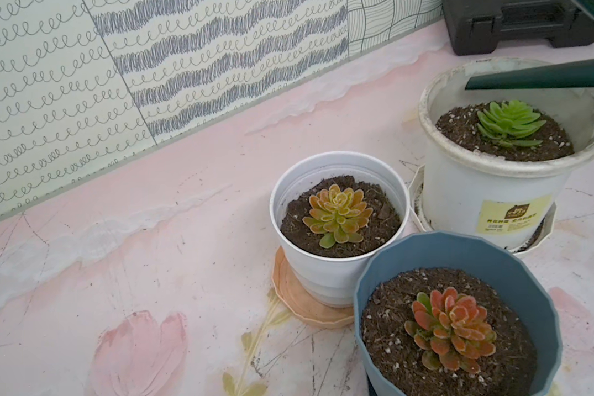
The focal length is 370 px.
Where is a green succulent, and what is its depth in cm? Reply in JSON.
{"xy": [511, 120], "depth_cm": 36.9}
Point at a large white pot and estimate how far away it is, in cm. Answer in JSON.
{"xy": [489, 196], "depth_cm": 35.3}
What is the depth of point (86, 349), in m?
0.432
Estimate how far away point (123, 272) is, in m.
0.490
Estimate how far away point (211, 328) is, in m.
0.424
